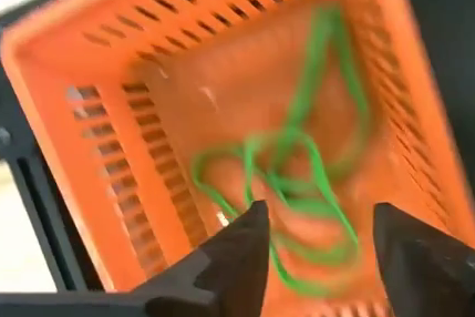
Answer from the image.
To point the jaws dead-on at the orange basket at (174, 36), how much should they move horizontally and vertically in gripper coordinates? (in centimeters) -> 5.6 cm to the left / 5.2 cm up
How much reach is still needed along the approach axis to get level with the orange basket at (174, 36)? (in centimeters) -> 5.1 cm
